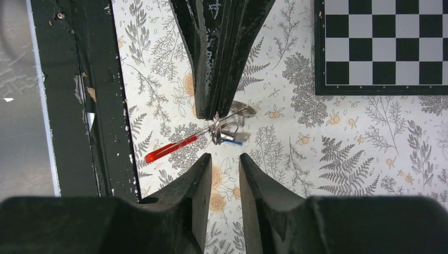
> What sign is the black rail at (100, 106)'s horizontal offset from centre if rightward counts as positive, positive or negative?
negative
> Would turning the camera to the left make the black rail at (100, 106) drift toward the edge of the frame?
no
